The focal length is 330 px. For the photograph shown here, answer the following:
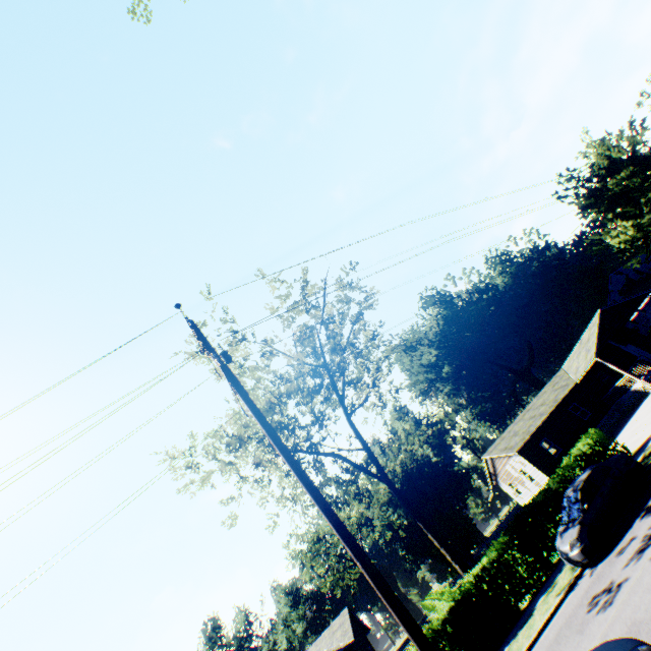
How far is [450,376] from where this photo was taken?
56.7m

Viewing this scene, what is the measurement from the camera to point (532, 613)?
1288 centimetres

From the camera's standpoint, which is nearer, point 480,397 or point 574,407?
point 574,407

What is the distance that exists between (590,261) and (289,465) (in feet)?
281

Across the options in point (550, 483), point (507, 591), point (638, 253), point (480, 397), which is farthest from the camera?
point (480, 397)

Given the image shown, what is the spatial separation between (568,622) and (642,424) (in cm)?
1726

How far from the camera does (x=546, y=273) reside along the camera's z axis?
58.0m

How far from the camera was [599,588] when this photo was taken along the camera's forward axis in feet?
32.3

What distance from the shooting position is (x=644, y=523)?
10.4m

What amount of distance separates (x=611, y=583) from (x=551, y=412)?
26513mm

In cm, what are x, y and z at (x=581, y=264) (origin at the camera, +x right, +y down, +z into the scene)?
(5502, -1302, 7000)

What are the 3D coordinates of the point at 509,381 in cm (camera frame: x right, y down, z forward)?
(3804, 1170, 6744)

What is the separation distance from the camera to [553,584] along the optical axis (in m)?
13.2

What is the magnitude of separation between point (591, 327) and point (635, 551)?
29.5m

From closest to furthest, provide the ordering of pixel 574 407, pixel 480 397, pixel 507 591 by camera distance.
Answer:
pixel 507 591 < pixel 574 407 < pixel 480 397

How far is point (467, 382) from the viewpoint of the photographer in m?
60.5

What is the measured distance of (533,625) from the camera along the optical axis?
1193cm

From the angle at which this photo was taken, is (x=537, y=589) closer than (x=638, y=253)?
No

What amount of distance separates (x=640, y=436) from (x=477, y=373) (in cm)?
3990

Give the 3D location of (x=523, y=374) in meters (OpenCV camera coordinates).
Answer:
(38.29, 9.55, 63.00)

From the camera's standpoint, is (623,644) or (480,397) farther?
(480,397)

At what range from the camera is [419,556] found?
54.5 metres

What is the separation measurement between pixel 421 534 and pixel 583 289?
199 feet
